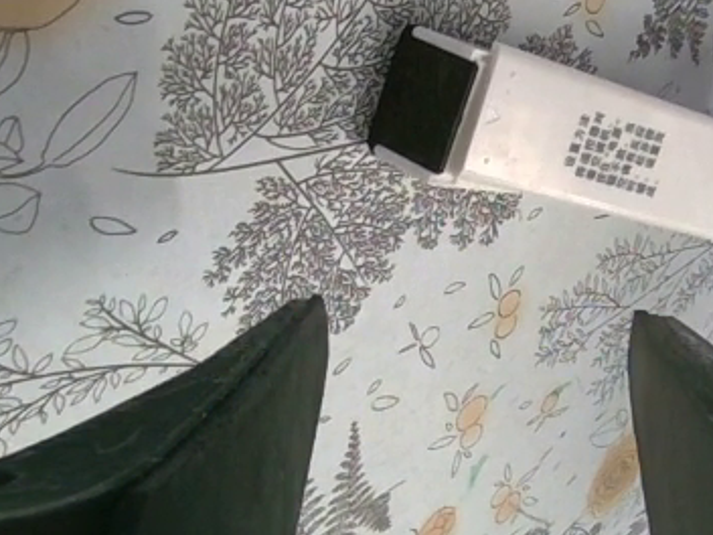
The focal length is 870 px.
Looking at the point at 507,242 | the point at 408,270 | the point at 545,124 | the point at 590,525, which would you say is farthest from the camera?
the point at 590,525

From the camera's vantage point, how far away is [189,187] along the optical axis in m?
0.170

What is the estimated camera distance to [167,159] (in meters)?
0.164

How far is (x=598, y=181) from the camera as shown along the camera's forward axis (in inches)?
7.48

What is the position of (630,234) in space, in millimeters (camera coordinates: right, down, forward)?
(93, -11, 285)

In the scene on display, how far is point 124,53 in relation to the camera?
15.1cm

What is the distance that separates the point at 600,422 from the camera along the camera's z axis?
329 mm

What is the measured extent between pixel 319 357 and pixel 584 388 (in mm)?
188

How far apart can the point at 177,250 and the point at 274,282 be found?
0.026m

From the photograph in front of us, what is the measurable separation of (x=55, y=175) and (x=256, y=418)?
0.225ft

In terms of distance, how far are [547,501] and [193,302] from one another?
19.7 centimetres

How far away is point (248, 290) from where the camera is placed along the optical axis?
0.623ft

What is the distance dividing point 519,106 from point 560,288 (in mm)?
107

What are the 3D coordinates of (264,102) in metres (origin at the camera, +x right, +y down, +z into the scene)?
(-0.017, -0.032, 0.171)

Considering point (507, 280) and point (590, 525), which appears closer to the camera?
point (507, 280)

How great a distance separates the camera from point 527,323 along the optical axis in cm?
26.6

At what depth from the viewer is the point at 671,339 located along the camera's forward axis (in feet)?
0.397

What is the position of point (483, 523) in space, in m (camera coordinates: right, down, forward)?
(0.044, 0.088, 0.300)

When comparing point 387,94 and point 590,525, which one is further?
point 590,525

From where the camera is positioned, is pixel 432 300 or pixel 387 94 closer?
pixel 387 94

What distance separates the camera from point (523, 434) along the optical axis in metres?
0.293

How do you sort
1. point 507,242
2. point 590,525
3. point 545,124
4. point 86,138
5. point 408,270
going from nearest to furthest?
1. point 86,138
2. point 545,124
3. point 408,270
4. point 507,242
5. point 590,525
